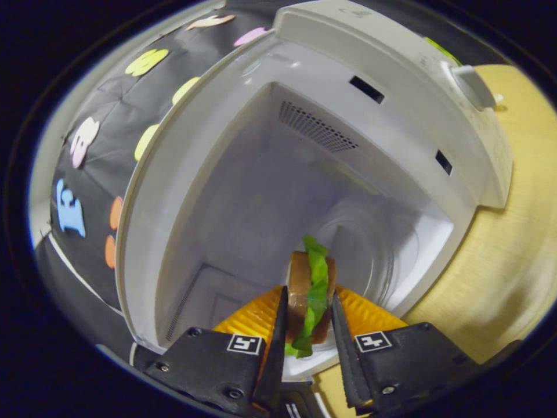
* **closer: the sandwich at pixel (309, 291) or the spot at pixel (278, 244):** the sandwich at pixel (309, 291)
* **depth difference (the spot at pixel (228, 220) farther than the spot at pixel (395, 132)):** 30cm
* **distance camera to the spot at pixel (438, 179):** 9cm
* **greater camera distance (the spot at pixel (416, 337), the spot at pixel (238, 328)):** the spot at pixel (238, 328)
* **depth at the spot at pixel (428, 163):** 9cm
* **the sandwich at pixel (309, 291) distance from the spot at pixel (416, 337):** 7cm
